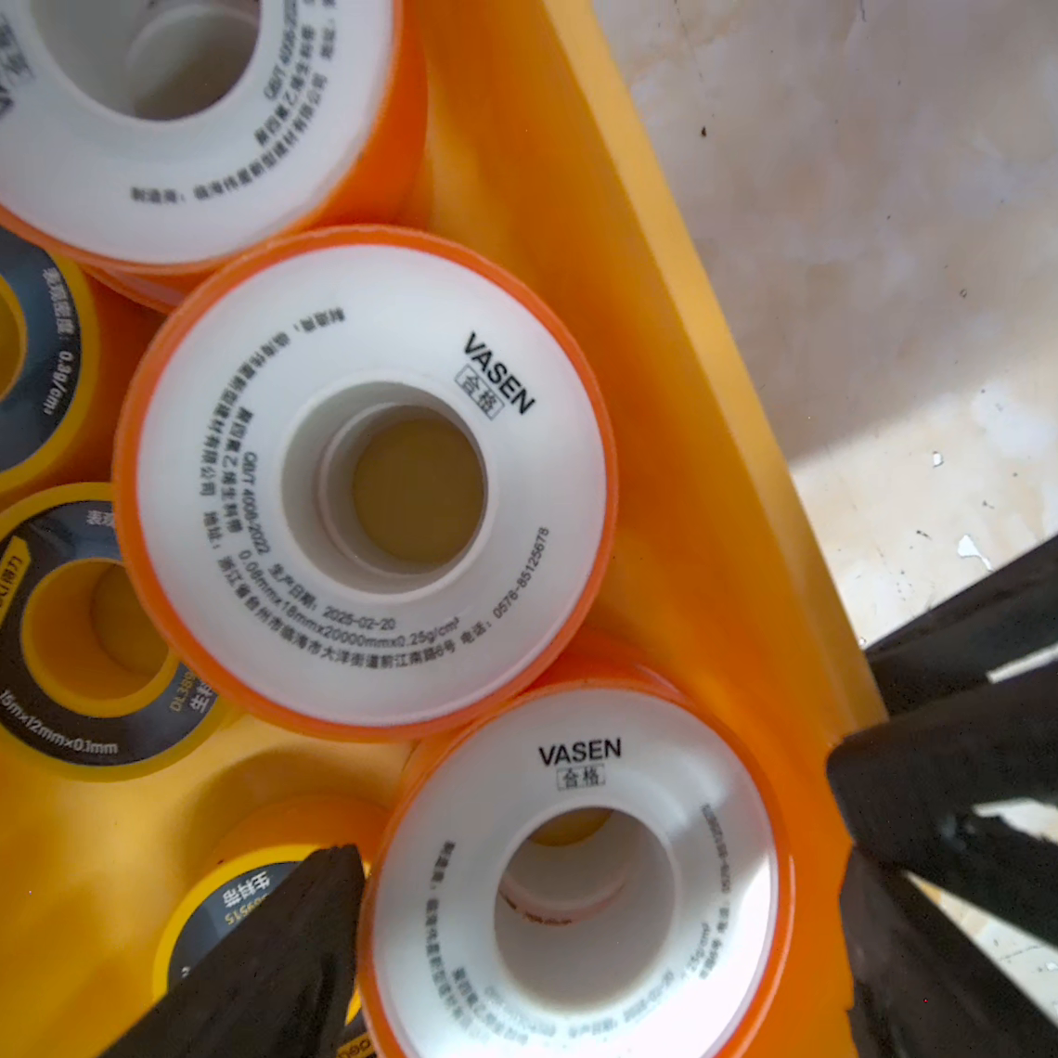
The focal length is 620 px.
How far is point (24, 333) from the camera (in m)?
0.112
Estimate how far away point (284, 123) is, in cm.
8.7
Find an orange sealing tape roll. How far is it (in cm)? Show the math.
Position in the image: (576, 974)
Edge pixels: (368, 890), (779, 890)
Span in the image = 779 - 368 = 411 px
Actual span: about 6.5 cm
Depth = focal length * actual span / span in the image = 620 * 6.5 / 411 = 9.8 cm
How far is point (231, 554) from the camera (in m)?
0.087
